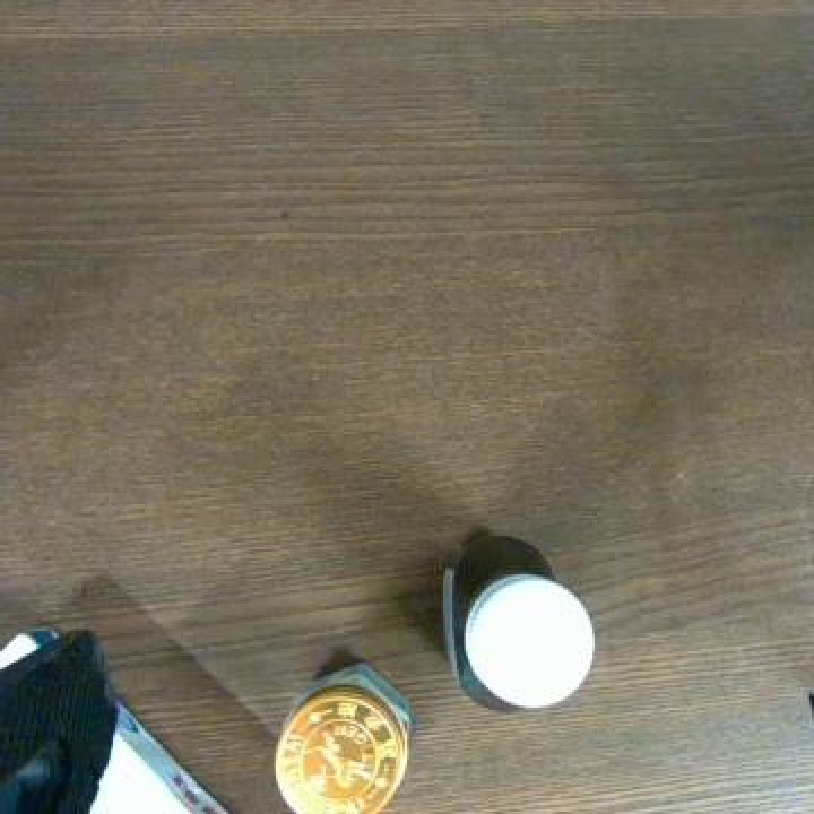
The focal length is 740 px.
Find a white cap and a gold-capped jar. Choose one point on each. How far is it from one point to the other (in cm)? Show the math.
White cap: at (527, 622), depth ≈ 17.5 cm
Gold-capped jar: at (342, 749), depth ≈ 22.0 cm
Gap across the image ≈ 7.3 cm
Depth gap = 22.0 − 17.5 = 4.5 cm
Distance = √(gap across the image² + depth gap²) = √(7.3² + 4.5²) = 8.6 cm
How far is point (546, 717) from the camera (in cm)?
27.5
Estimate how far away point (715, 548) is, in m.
0.294
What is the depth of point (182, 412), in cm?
29.0
